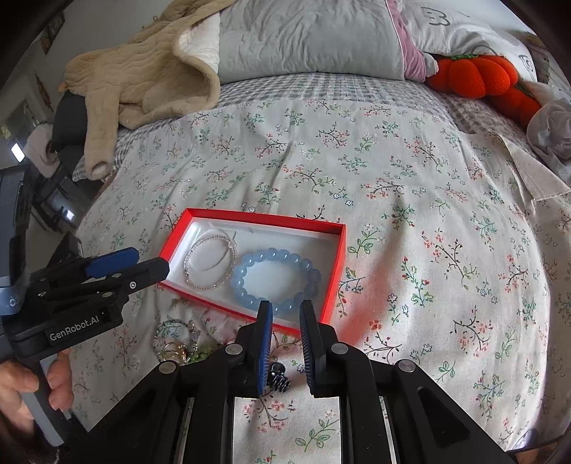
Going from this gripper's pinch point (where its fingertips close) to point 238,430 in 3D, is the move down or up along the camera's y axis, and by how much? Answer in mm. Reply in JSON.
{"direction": "down", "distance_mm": 125}

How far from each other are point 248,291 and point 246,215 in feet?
0.238

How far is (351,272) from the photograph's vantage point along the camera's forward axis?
0.703ft

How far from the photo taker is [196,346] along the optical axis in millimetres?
205

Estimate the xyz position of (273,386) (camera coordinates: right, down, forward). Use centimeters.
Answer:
(-1.1, 11.7, 16.6)

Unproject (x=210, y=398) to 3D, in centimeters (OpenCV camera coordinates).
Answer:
(-2.2, 4.3, 5.1)

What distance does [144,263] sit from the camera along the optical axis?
0.440 ft

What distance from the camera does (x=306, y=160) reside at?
0.320 meters

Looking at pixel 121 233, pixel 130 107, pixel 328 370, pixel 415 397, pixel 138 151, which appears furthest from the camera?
pixel 130 107

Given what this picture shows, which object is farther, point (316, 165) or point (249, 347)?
point (316, 165)

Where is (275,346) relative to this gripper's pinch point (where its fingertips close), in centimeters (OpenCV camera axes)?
(-1.1, 5.1, 6.1)

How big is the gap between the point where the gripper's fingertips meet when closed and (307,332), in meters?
0.039

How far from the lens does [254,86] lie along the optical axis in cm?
49.0

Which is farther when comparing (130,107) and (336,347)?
(130,107)

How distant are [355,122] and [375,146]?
0.058m

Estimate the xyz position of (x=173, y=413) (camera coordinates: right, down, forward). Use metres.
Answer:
(-0.034, 0.049, 0.046)

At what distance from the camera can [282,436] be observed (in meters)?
0.140

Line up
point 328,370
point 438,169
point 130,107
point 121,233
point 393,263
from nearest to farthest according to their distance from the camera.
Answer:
1. point 328,370
2. point 393,263
3. point 438,169
4. point 121,233
5. point 130,107

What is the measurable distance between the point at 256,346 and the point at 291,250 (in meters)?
0.121

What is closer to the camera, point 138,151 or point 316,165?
point 316,165

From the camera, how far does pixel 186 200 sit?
0.324 meters

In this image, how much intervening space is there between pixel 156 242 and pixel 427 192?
38.2 centimetres

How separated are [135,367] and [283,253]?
23.1cm

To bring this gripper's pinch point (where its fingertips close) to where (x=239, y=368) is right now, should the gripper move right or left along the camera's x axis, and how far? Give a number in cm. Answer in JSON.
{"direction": "left", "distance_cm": 1.8}

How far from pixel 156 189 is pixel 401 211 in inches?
16.15

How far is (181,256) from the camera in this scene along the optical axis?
0.735ft

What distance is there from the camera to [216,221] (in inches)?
8.97
